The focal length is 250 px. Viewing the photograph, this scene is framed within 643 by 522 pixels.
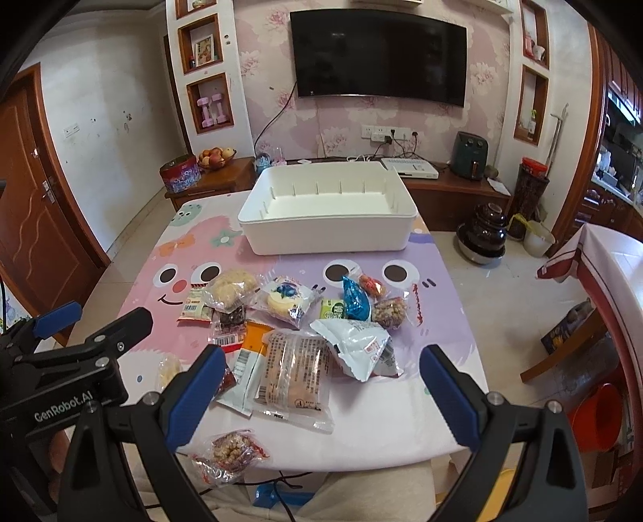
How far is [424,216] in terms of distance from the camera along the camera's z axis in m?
1.465

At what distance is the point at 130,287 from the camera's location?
1400 millimetres

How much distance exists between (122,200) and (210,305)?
242.4 centimetres

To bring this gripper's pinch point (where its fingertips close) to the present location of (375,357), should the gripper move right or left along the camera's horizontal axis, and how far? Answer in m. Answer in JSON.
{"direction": "right", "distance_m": 0.055}

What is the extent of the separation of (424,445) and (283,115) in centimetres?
174.9

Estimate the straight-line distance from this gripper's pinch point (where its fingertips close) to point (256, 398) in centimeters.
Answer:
18.7

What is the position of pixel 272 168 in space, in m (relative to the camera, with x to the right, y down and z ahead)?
(-0.125, -0.269, 0.562)

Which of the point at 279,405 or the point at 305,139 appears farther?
the point at 305,139

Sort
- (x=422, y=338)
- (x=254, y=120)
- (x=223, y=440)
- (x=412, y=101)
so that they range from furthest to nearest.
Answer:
(x=254, y=120) → (x=412, y=101) → (x=422, y=338) → (x=223, y=440)

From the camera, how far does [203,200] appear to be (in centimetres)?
67.0

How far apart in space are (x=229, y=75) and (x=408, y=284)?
1577mm

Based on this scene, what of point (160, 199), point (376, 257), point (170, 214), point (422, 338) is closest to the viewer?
point (422, 338)

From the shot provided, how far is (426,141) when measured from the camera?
56.23 inches

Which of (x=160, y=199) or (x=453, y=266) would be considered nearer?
(x=453, y=266)

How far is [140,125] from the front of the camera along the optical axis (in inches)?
67.53

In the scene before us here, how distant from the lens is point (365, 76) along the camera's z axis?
1.102 m

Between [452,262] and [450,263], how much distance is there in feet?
0.082

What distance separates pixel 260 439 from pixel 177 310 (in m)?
0.275

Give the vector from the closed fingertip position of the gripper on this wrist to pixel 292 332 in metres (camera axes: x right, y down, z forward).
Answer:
(-0.041, 0.037, 0.189)

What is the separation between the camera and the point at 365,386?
28.7cm

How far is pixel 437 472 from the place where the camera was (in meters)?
0.613

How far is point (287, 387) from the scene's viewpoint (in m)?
0.255

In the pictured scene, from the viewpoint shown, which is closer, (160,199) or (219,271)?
(219,271)

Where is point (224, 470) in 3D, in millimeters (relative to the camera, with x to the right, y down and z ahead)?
(-112, 223, 200)

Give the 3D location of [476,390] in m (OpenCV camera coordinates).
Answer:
(0.056, 0.042, 0.070)

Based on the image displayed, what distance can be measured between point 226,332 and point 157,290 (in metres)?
0.219

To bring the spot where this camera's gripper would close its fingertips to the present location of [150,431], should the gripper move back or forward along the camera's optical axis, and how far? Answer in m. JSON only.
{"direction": "back", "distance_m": 0.080}
